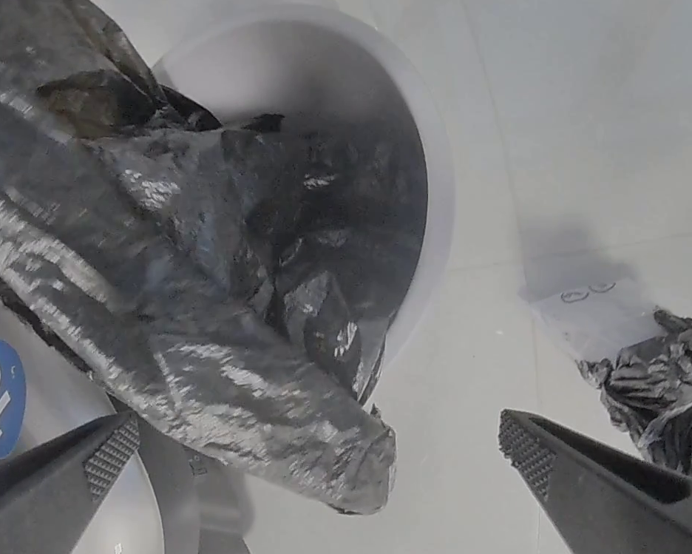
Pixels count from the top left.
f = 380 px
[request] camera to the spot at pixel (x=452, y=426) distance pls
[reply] about 36.8 centimeters
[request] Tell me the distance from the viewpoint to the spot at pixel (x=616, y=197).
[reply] about 32.4 centimeters
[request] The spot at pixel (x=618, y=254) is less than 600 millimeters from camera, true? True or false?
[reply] true
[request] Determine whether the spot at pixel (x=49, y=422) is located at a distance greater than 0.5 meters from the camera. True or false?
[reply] false
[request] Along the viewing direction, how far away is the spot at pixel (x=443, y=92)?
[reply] about 38.3 centimeters
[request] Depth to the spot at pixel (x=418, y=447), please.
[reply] about 37.7 centimeters
